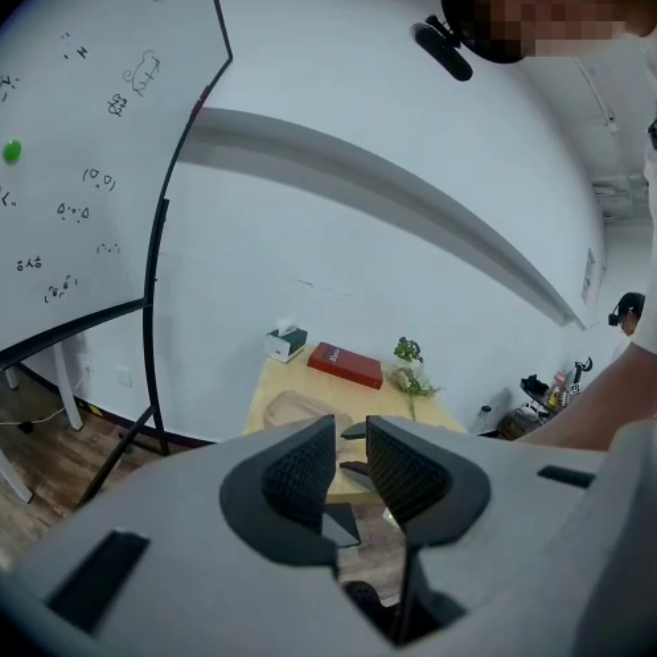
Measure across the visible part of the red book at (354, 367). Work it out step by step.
True span ≈ 23.8 cm
Endpoints: (313, 353), (380, 376)
Span in the image = sqrt((380 - 313)^2 + (376 - 353)^2) = 71 px
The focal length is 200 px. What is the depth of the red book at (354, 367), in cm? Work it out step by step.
Distance from the camera = focal length * true span / span in the image = 200 * 23.8 / 71 = 67.0 cm
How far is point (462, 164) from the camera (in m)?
0.607
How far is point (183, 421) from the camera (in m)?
0.773
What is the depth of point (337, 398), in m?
0.515
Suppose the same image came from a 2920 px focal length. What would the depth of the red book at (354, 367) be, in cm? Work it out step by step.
Distance from the camera = focal length * true span / span in the image = 2920 * 23.8 / 71 = 978.8 cm
